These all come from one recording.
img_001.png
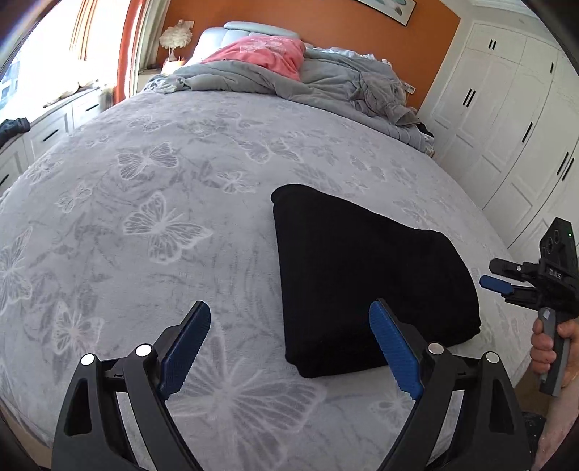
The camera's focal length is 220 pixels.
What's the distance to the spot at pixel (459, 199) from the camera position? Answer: I'd say 80.8 centimeters.
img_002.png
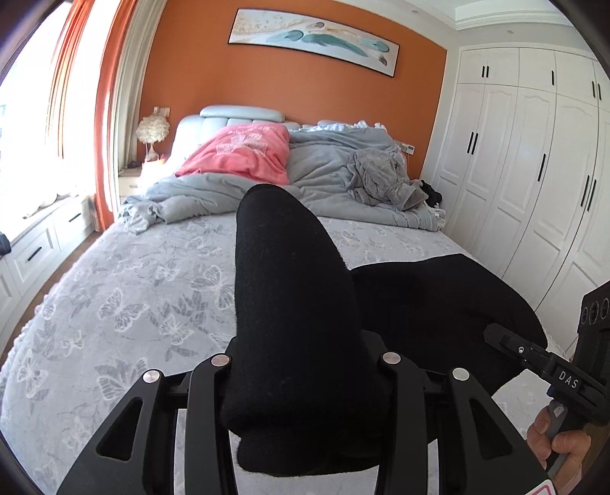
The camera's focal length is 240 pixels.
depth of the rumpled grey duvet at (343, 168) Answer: Estimated at 132.5 centimeters.
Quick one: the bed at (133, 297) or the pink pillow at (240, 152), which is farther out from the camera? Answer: The pink pillow is the more distant one.
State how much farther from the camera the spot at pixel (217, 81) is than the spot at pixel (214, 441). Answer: Around 138.0 centimeters, I think.
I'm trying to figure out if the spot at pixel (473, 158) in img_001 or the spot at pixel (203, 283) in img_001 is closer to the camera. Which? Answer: the spot at pixel (203, 283) in img_001
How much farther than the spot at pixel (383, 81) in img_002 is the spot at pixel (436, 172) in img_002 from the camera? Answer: It's 50.4 centimeters farther away.
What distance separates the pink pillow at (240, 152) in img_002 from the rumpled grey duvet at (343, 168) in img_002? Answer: 60.9 centimeters
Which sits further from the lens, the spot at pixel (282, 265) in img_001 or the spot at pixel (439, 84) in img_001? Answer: It's the spot at pixel (439, 84) in img_001.
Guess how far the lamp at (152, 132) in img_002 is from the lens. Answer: 136.2 centimeters from the camera.
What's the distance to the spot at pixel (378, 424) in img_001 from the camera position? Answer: Approximately 15.5 centimeters.
